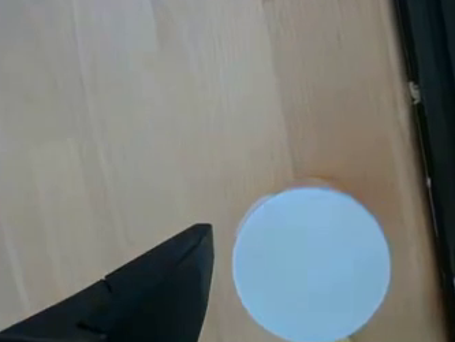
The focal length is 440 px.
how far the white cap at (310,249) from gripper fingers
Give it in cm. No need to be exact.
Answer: 2 cm
